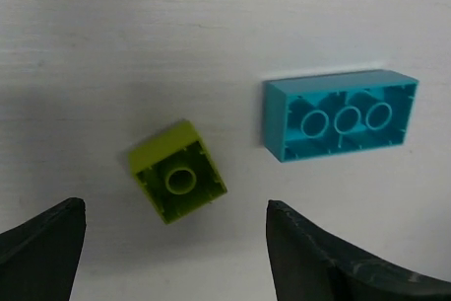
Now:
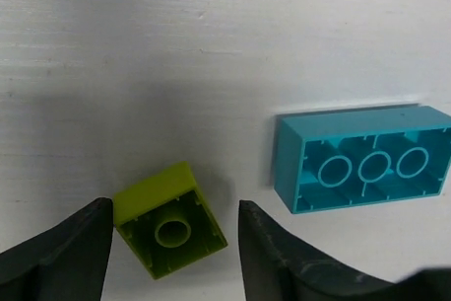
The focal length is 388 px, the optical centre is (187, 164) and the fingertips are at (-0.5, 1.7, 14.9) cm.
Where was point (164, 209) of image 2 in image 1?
[173, 160]
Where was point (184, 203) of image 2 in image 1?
[190, 154]
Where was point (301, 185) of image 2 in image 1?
[287, 136]
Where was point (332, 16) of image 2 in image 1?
out of view
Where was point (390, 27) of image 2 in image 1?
[355, 3]
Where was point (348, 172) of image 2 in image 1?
[325, 124]
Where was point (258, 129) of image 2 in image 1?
[248, 94]
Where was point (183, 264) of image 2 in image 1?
[190, 210]
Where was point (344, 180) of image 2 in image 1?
[322, 132]
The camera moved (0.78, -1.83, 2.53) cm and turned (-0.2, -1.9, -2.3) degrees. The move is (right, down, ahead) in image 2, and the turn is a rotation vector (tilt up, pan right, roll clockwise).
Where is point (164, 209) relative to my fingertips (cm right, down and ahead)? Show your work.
Match in image 1: (173, 160)
Lens distortion: small
Corrected for the turn = (173, 160) rotated by (0.2, 1.9, 2.3) degrees = (186, 158)
Disparity in y = 158 − 209 = -51 px
Pixels from centre = 158 − 164 = -6 px
Depth = (focal length × move down − pixels from centre × move ahead) ÷ disparity = (388 × (-1.83) − (-6) × 2.53) ÷ (-51) = (-710.04 − (-15.18)) ÷ (-51) = -694.86 ÷ (-51) = 13.6 cm
Right of the camera = (x − centre x) × depth ÷ focal length = (164 − 187) × 13.6 ÷ 388 = -0.8 cm
Down from the camera = (y − centre y) × depth ÷ focal length = (209 − 164) × 13.6 ÷ 388 = 1.6 cm
Offset = (right, down, depth) − fingertips = (-0.8, 1.6, 13.6) − (-0.5, 1.7, 14.9) = (-0.3, -0.1, -1.3) cm
Between the fingers? maybe
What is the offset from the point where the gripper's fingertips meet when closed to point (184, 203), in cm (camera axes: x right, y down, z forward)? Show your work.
Match in image 1: (190, 154)
Lens distortion: small
Corrected for the turn = (190, 154) rotated by (0.2, 1.9, 2.3) degrees = (203, 153)
Disparity in y = 153 − 203 = -50 px
Pixels from centre = 153 − 164 = -11 px
Depth = (focal length × move down − pixels from centre × move ahead) ÷ disparity = (388 × (-1.83) − (-11) × 2.53) ÷ (-50) = (-710.04 − (-27.83)) ÷ (-50) = -682.21 ÷ (-50) = 13.6 cm
Right of the camera = (x − centre x) × depth ÷ focal length = (184 − 187) × 13.6 ÷ 388 = -0.1 cm
Down from the camera = (y − centre y) × depth ÷ focal length = (203 − 164) × 13.6 ÷ 388 = 1.4 cm
Offset = (right, down, depth) − fingertips = (-0.1, 1.4, 13.6) − (-0.5, 1.7, 14.9) = (0.4, -0.3, -1.3) cm
Between the fingers? maybe
